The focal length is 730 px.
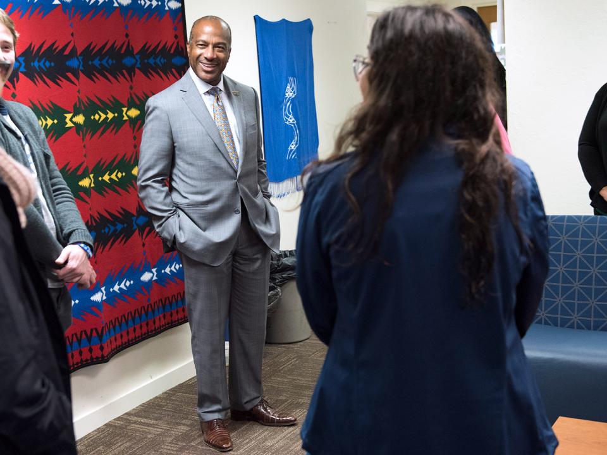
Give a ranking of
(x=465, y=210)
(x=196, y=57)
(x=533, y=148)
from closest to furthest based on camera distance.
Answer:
1. (x=465, y=210)
2. (x=196, y=57)
3. (x=533, y=148)

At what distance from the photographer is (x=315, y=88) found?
5373 mm

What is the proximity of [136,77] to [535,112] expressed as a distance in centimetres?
198

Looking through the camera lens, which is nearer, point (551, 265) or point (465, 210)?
point (465, 210)

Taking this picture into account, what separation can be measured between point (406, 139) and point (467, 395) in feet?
1.55

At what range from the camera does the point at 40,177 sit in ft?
7.28

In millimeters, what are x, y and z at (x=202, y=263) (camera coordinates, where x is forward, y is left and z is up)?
(3017, 419, -148)

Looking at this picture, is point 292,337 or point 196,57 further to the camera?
point 292,337

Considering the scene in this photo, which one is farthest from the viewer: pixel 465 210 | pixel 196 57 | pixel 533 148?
pixel 533 148

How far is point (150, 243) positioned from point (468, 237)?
2483 millimetres

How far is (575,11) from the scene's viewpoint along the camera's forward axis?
11.8 ft

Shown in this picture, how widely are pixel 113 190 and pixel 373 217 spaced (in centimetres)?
224

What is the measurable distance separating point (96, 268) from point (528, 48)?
2.36m

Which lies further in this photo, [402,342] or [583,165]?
[583,165]

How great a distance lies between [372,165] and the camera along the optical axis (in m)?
1.27

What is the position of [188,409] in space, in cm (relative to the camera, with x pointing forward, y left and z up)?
(343, 54, -86)

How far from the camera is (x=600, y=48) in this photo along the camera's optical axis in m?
3.56

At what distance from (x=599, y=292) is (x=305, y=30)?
2.86 metres

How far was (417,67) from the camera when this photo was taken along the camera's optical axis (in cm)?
125

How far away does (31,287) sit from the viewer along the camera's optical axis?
1221mm

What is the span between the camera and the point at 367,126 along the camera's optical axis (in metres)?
1.28

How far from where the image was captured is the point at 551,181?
3774 millimetres

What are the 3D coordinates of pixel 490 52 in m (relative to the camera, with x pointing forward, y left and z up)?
(1.39, -0.35, 0.33)
